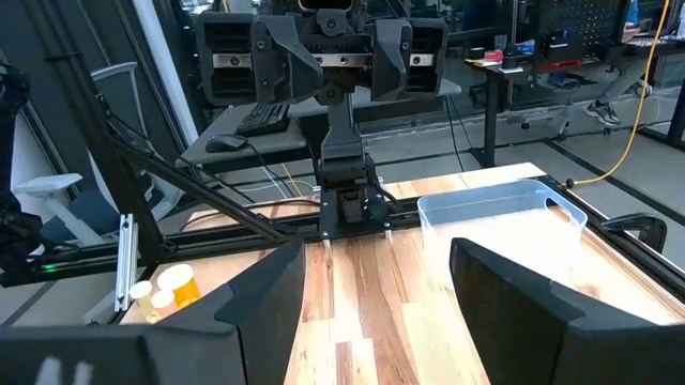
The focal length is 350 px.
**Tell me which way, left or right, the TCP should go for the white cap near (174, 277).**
Left.

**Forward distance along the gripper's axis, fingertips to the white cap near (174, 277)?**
Roughly 30.2 cm.

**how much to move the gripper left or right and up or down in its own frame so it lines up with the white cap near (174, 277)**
Left: 24.9 cm, then down: 21.9 cm.

